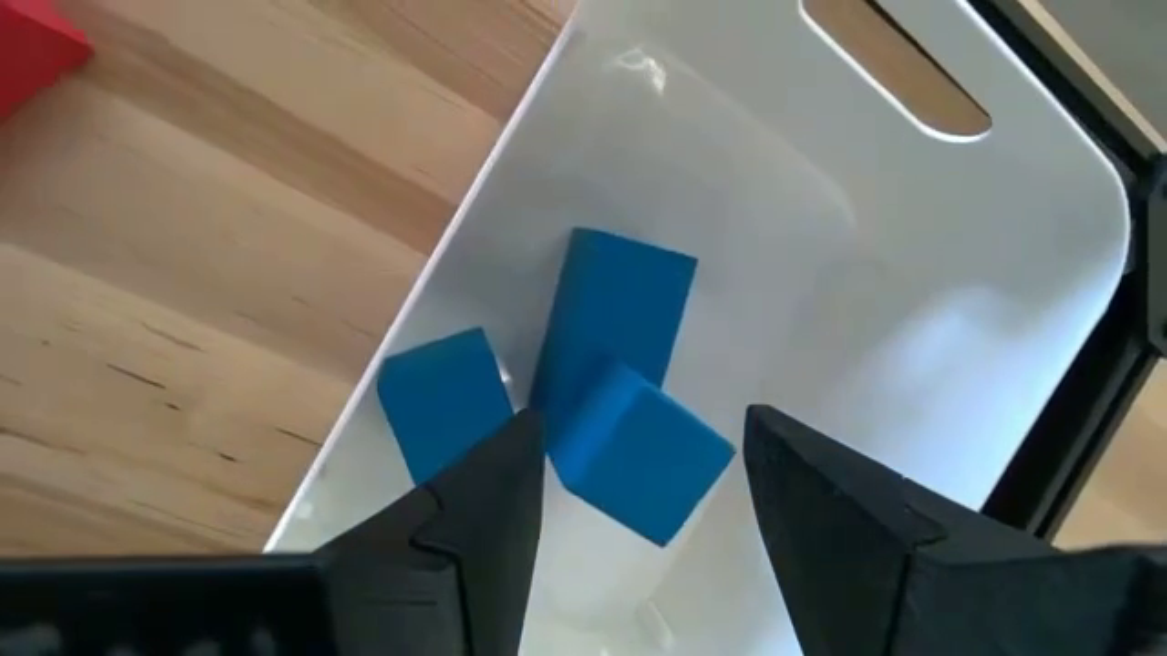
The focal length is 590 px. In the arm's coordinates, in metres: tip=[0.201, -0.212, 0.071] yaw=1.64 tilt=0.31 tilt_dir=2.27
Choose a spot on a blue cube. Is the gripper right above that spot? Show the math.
Blue cube: pixel (626, 279)
Going straight down, the gripper lands at: (583, 363)
Gap right in the image: about 0.013 m
Gap up in the image: about 0.023 m
Image right, in the arm's axes = (cos(yaw), sin(yaw)) = (cos(1.64), sin(1.64)) = (-0.069, 0.998)
Image up, in the arm's axes = (-sin(yaw), cos(yaw)) = (-0.998, -0.069)
Move = gap right * image right + gap up * image up = 0.013 * (-0.069, 0.998) + 0.023 * (-0.998, -0.069) = (-0.024, 0.011) m
New position = tip + move = (0.201, -0.212) + (-0.024, 0.011) = (0.177, -0.201) m
Distance to move = sqrt((-0.024)^2 + 0.011^2) = 0.026 m
Lined up (within 0.02 m)? 0.026 >= 0.02, so no
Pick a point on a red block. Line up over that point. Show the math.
Red block: pixel (46, 48)
Going straight down, the gripper lands at: (583, 363)
Gap right in the image: about -0.119 m
Gap up in the image: about 0.076 m
Image right, in the arm's axes = (cos(yaw), sin(yaw)) = (cos(1.64), sin(1.64)) = (-0.069, 0.998)
Image up, in the arm's axes = (-sin(yaw), cos(yaw)) = (-0.998, -0.069)
Move = gap right * image right + gap up * image up = -0.119 * (-0.069, 0.998) + 0.076 * (-0.998, -0.069) = (-0.068, -0.124) m
New position = tip + move = (0.201, -0.212) + (-0.068, -0.124) = (0.133, -0.336) m
Distance to move = sqrt((-0.068)^2 + (-0.124)^2) = 0.141 m
Lined up before the move (within 0.02 m)? 0.141 >= 0.02, so no
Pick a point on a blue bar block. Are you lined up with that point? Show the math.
Blue bar block: pixel (440, 381)
Going straight down, the gripper lands at: (583, 363)
Gap right in the image: about -0.038 m
Gap up in the image: about -0.002 m
Image right, in the arm's axes = (cos(yaw), sin(yaw)) = (cos(1.64), sin(1.64)) = (-0.069, 0.998)
Image up, in the arm's axes = (-sin(yaw), cos(yaw)) = (-0.998, -0.069)
Move = gap right * image right + gap up * image up = -0.038 * (-0.069, 0.998) + (-0.002) * (-0.998, -0.069) = (0.005, -0.038) m
New position = tip + move = (0.201, -0.212) + (0.005, -0.038) = (0.206, -0.250) m
Distance to move = sqrt(0.005^2 + (-0.038)^2) = 0.038 m
Lined up (within 0.02 m)? 0.038 >= 0.02, so no
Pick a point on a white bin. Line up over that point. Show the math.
White bin: pixel (908, 248)
Going straight down, the gripper lands at: (583, 363)
Gap right in the image: about 0.116 m
Gap up in the image: about 0.030 m
Image right, in the arm's axes = (cos(yaw), sin(yaw)) = (cos(1.64), sin(1.64)) = (-0.069, 0.998)
Image up, in the arm's axes = (-sin(yaw), cos(yaw)) = (-0.998, -0.069)
Move = gap right * image right + gap up * image up = 0.116 * (-0.069, 0.998) + 0.030 * (-0.998, -0.069) = (-0.038, 0.114) m
New position = tip + move = (0.201, -0.212) + (-0.038, 0.114) = (0.163, -0.098) m
Distance to move = sqrt((-0.038)^2 + 0.114^2) = 0.120 m
Lined up before the move (within 0.02 m)? 0.120 >= 0.02, so no
